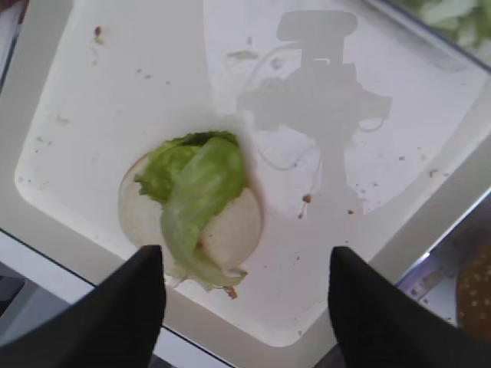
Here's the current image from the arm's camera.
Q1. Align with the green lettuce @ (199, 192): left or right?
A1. left

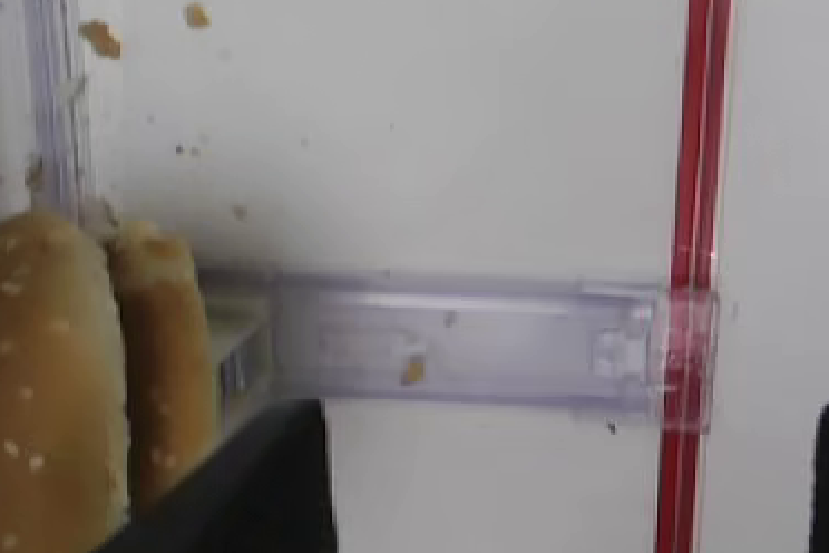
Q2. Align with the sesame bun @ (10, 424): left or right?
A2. left

